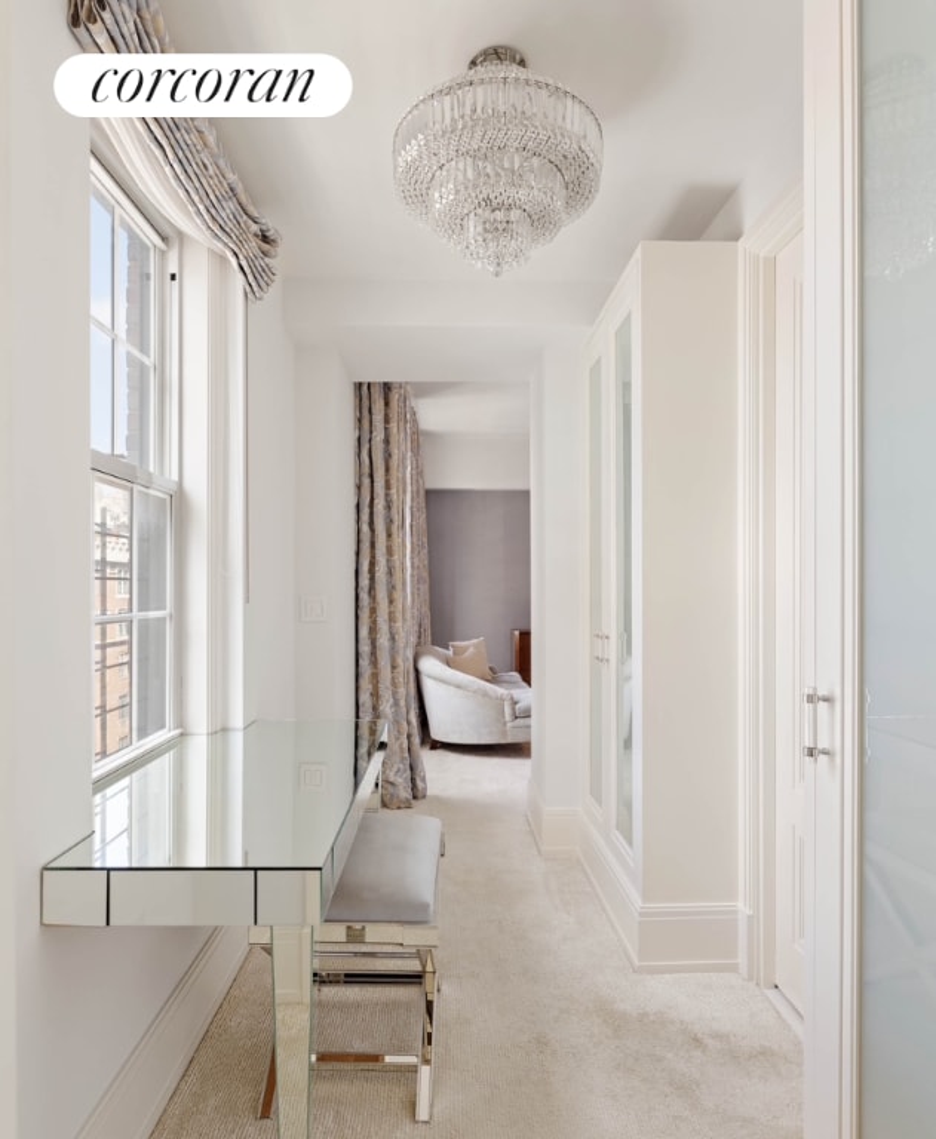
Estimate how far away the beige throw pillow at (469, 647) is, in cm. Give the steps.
Edge pixels: (448, 648), (485, 644)
True size ≈ 29.6 cm
Apparent size = √((485 - 448)² + (648 - 644)²) = 37 px
Focal length ≈ 820 px
Depth = focal length · true size / apparent size = 820 · 29.6 / 37 = 656.0 cm
